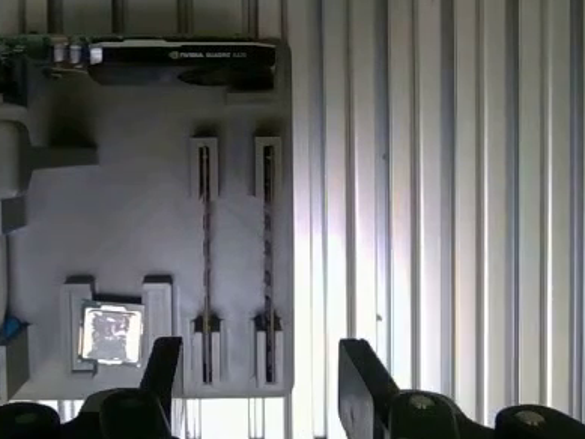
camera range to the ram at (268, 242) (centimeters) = 35.7
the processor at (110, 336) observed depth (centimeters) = 34.2
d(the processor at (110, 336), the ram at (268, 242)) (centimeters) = 10.7
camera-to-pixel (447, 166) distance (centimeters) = 37.4
